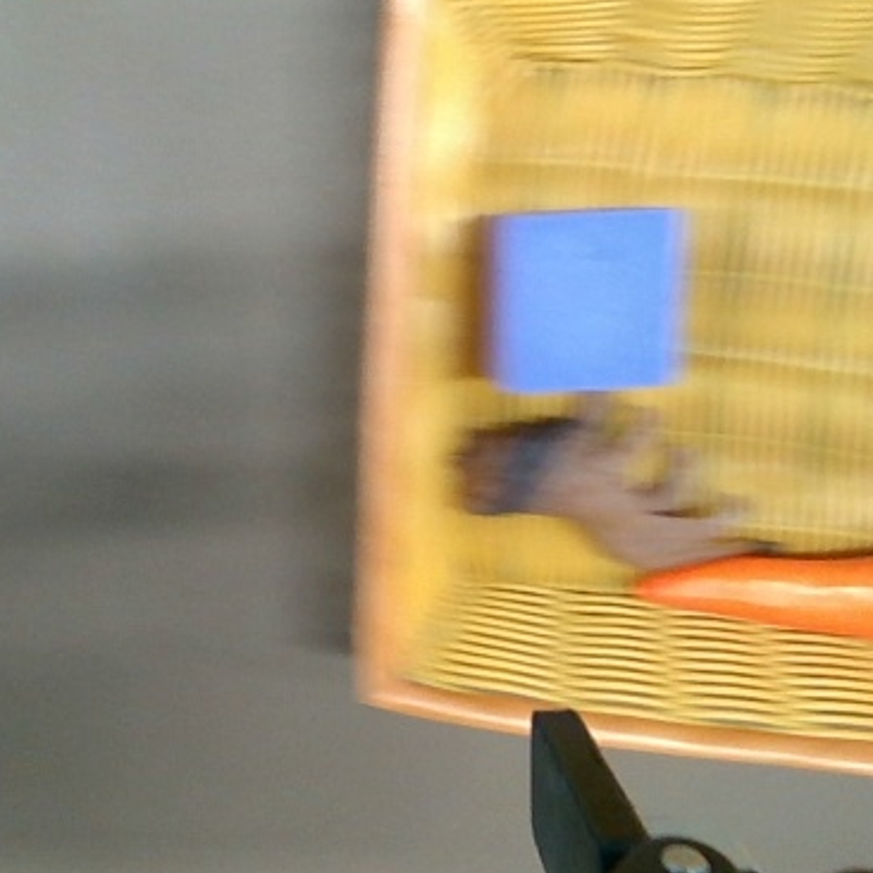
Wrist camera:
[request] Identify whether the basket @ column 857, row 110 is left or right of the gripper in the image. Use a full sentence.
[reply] In the photo, the basket @ column 857, row 110 is found to the right of the gripper.
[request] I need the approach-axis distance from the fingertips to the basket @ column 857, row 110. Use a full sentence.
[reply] Along the tool axis, the basket @ column 857, row 110 sits beyond the tool tip by 20.8 centimetres.
